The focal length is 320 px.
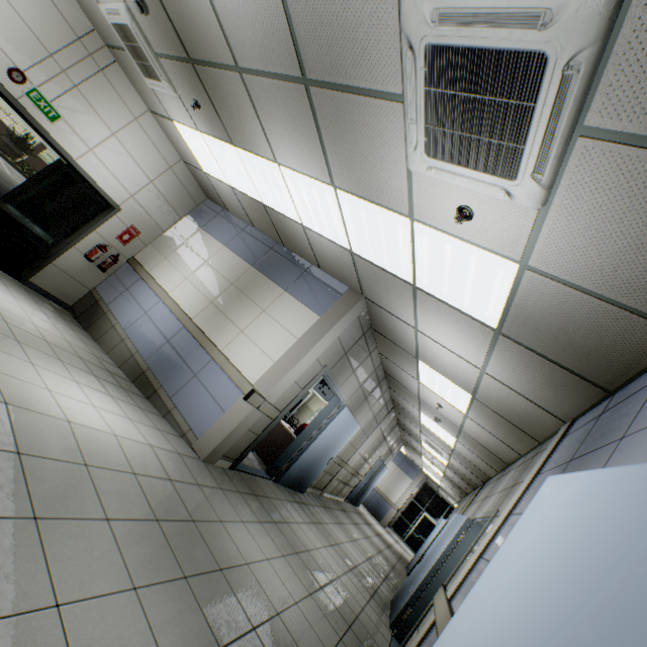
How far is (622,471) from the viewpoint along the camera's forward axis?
41.4 inches

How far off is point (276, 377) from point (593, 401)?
360 centimetres

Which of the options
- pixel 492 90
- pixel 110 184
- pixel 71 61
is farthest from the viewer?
pixel 110 184

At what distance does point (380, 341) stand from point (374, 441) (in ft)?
18.6

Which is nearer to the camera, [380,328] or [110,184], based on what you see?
[380,328]

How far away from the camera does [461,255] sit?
279 cm

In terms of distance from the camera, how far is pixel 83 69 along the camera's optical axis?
5227 millimetres

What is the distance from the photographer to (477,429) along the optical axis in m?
5.75

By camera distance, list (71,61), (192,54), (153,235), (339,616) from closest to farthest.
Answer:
(192,54) → (339,616) → (71,61) → (153,235)

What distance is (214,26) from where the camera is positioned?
2.95 meters

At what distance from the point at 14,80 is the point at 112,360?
4422 mm

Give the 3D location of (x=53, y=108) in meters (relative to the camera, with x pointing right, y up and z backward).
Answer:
(-4.36, 3.46, -5.21)

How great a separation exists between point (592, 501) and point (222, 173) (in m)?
6.19

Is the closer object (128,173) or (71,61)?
(71,61)

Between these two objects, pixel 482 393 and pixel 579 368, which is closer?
pixel 579 368

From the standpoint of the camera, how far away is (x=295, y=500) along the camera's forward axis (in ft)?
21.5

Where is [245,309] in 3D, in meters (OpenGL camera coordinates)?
(-1.35, 0.24, -5.59)

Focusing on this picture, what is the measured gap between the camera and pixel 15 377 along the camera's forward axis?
2748 millimetres

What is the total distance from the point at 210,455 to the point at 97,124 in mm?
5971

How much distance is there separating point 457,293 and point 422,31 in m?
2.14

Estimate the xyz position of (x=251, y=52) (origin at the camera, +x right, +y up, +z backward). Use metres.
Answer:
(-0.63, 2.38, -2.84)

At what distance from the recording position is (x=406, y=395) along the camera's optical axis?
7.66m

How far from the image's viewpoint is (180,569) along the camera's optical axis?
2.38 metres
